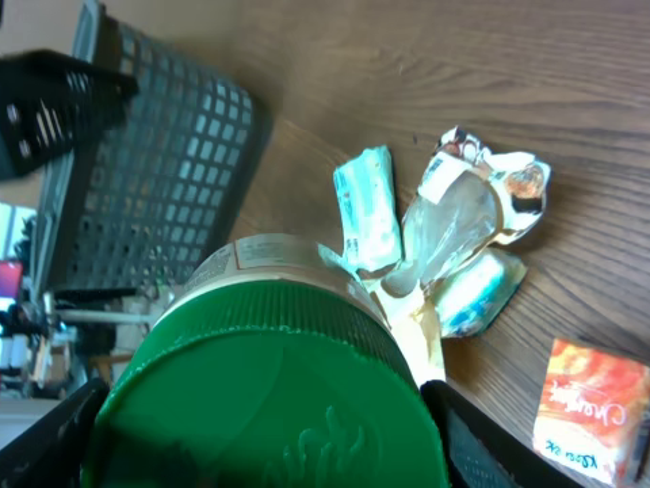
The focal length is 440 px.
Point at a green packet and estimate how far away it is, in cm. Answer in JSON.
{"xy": [470, 297], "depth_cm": 31.3}
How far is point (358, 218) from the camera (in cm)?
45.6
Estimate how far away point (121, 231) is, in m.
0.671
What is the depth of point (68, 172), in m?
0.597
